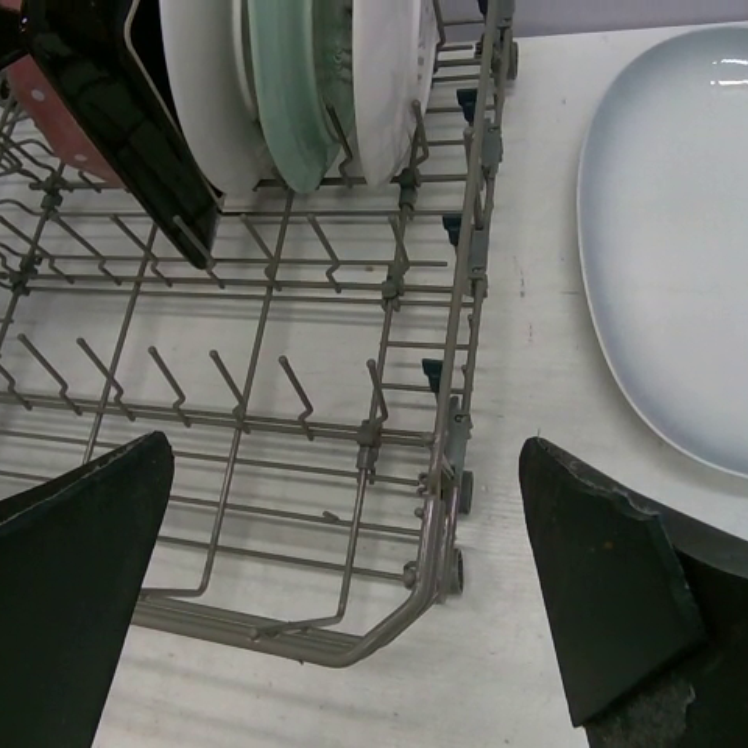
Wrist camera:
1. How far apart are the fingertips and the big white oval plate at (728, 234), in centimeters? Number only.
36.3
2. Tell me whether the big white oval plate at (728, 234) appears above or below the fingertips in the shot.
above
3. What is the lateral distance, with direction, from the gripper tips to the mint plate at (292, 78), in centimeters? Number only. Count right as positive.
-3.6
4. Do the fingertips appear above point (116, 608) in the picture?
yes
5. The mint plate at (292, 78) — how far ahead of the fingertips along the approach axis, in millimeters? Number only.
241
